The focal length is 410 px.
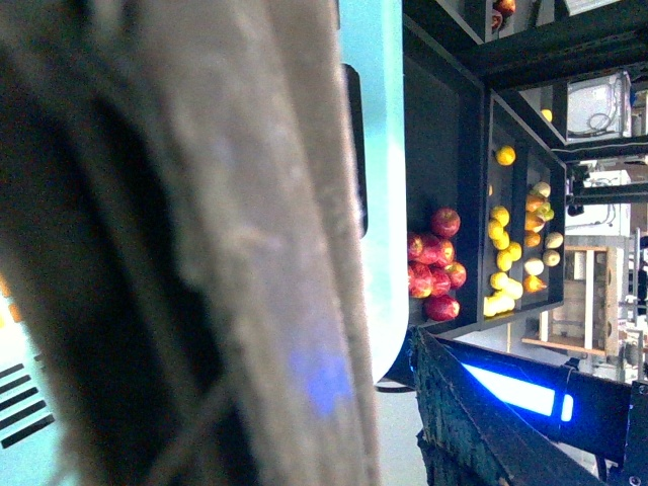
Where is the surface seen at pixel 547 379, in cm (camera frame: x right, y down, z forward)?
(15.9, 9.3, 28.6)

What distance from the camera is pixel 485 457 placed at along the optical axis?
2.50 inches

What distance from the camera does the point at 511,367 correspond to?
0.30 meters

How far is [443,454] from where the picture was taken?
7.9 centimetres

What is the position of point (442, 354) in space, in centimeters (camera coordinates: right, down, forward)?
(2.5, 2.3, 8.5)

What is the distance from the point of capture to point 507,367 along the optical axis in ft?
1.00

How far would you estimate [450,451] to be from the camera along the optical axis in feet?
0.25

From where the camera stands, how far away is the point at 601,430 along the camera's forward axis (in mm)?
254

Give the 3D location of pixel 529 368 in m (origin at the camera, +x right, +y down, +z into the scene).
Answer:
(0.152, 0.089, 0.297)

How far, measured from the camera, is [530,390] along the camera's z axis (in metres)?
0.29

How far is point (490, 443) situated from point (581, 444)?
0.26 metres

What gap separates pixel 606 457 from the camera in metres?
0.25

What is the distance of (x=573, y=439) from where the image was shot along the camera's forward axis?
10.17 inches
